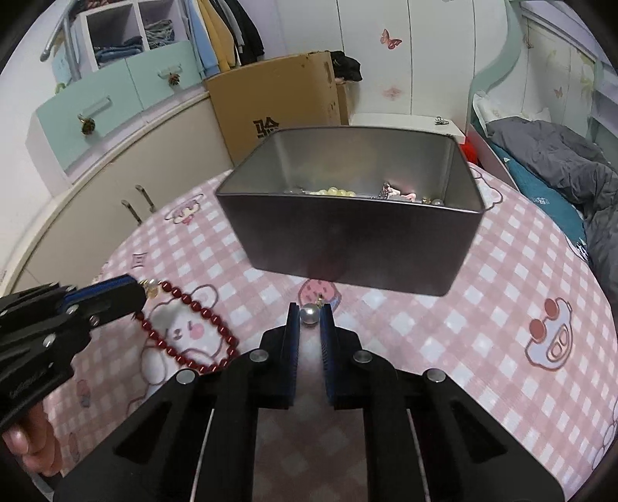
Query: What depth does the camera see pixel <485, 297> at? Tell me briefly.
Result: 123 mm, roughly.
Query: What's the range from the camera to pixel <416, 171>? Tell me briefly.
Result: The camera is 169 mm from pixel <416, 171>.
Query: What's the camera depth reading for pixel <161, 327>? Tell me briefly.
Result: The camera is 150 mm from pixel <161, 327>.
